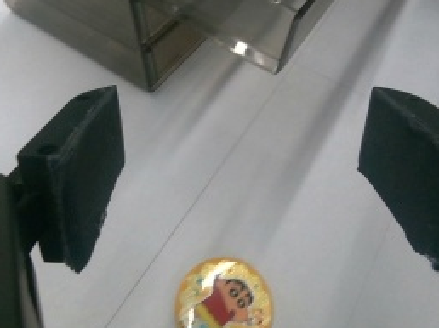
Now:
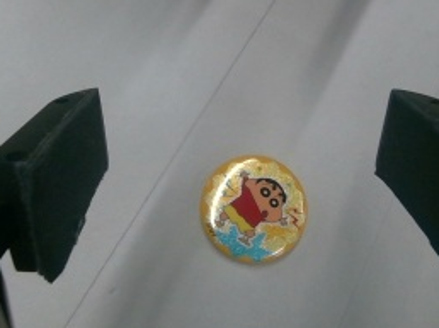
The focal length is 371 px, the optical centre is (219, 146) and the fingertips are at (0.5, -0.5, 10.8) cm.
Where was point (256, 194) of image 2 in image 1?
[226, 294]
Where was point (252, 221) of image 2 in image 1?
[220, 320]
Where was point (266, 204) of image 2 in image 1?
[234, 304]
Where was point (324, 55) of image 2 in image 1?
[294, 167]
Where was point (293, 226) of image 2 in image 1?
[258, 327]
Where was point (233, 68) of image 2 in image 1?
[214, 178]
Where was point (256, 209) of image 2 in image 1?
[224, 309]
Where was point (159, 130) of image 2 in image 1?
[145, 231]
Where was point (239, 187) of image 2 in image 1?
[210, 287]
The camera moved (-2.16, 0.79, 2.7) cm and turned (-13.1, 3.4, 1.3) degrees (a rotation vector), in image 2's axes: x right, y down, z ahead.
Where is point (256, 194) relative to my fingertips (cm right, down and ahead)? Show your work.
Match in image 1: (226, 294)
Lens distortion: small
Corrected for the turn = (226, 294) rotated by (13.1, -3.4, -1.3) degrees = (206, 203)
Parallax in x = 206 - 256 = -50 px
Pixels from centre = 206 - 219 = -13 px
Depth = (focal length * move right - pixels from centre * move ahead) / parallax = (371 * (-2.16) - (-13) * 2.7) / (-50) = (-801.36 - (-35.1)) / (-50) = -766.26 / (-50) = 15.3 cm
Right of the camera = (x - centre x) * depth / focal length = (256 - 219) * 15.3 / 371 = 1.5 cm
Down from the camera = (y - centre y) * depth / focal length = (194 - 146) * 15.3 / 371 = 2.0 cm
From the fingertips = (right, down, depth) - fingertips = (1.5, 2.0, 15.3) - (0.5, -0.5, 10.8) = (1.0, 2.5, 4.5) cm
Between the fingers? no
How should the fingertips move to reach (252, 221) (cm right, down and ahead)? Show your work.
Match in image 1: (220, 320)
Lens distortion: small
Corrected for the turn = (220, 320) rotated by (13.1, -3.4, -1.3) degrees = (201, 225)
Parallax in x = 201 - 252 = -51 px
Pixels from centre = 201 - 219 = -18 px
Depth = (focal length * move right - pixels from centre * move ahead) / parallax = (371 * (-2.16) - (-18) * 2.7) / (-51) = (-801.36 - (-48.6)) / (-51) = -752.76 / (-51) = 14.8 cm
Right of the camera = (x - centre x) * depth / focal length = (252 - 219) * 14.8 / 371 = 1.3 cm
Down from the camera = (y - centre y) * depth / focal length = (221 - 146) * 14.8 / 371 = 3.0 cm
From the fingertips = (right, down, depth) - fingertips = (1.3, 3.0, 14.8) - (0.5, -0.5, 10.8) = (0.8, 3.5, 4.0) cm
Between the fingers? no
